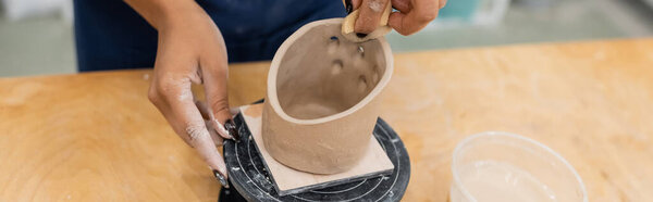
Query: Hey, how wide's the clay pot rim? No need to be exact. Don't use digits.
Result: eleven centimetres
